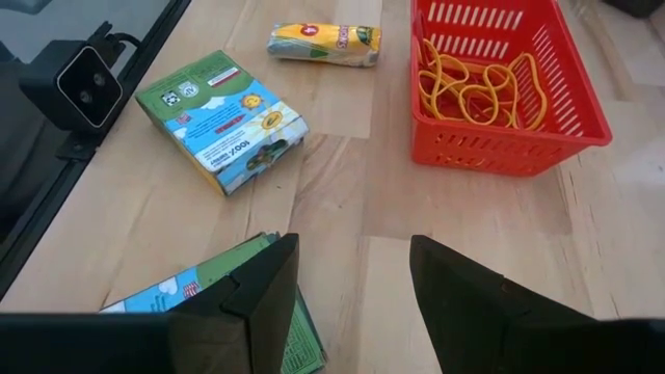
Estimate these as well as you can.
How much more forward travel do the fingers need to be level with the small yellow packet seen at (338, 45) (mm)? Approx. 208 millimetres
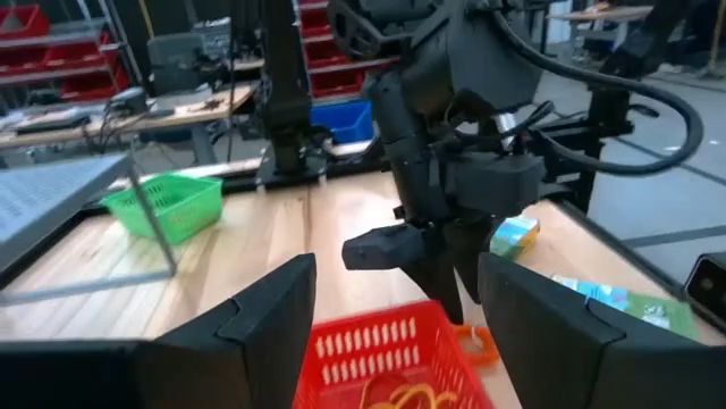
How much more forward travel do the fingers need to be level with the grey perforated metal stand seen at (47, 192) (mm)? Approx. 190 millimetres
